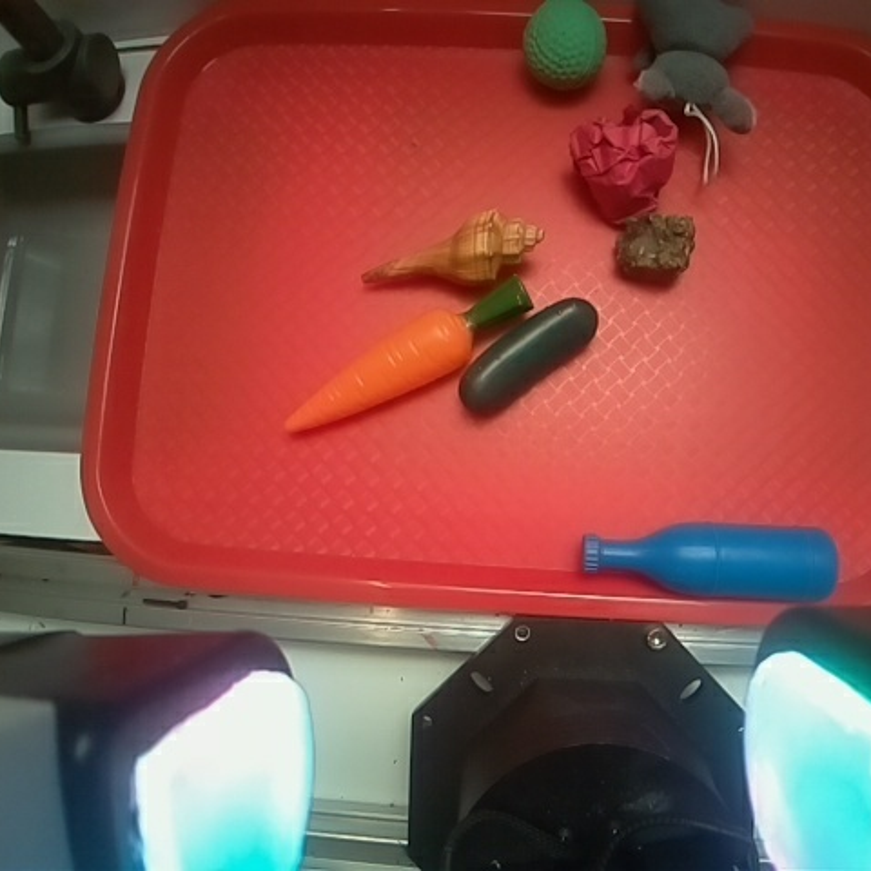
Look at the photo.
To set a cup down as far from the blue bottle at pixel [721, 561] as possible, which side of the image should it go on, left or right?
Left

Suppose the orange carrot is moved to where the blue bottle at pixel [721, 561] now sits. Which way does it go in the image, left or right?
Right

A bar sliding in from the right side of the image would reach which one last, the plastic pickle or the orange carrot?
The orange carrot

Would the blue bottle at pixel [721, 561] have a smaller row number than the orange carrot in an image array where row 0 is the top?
No

